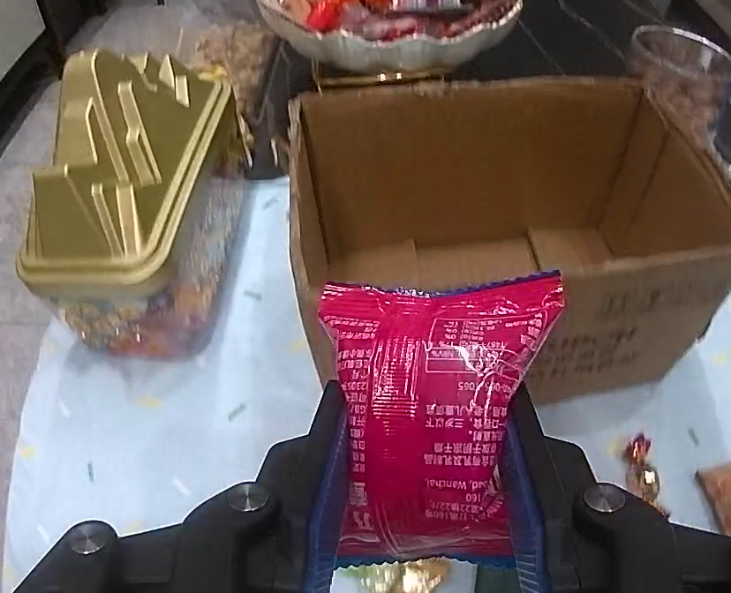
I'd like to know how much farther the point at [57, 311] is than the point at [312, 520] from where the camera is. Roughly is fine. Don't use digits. two hundred sixty-eight millimetres
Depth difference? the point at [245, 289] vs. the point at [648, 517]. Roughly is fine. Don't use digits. three hundred forty-seven millimetres
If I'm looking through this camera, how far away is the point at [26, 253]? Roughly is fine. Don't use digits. three hundred fourteen millimetres
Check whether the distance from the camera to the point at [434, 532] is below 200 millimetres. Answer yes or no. yes
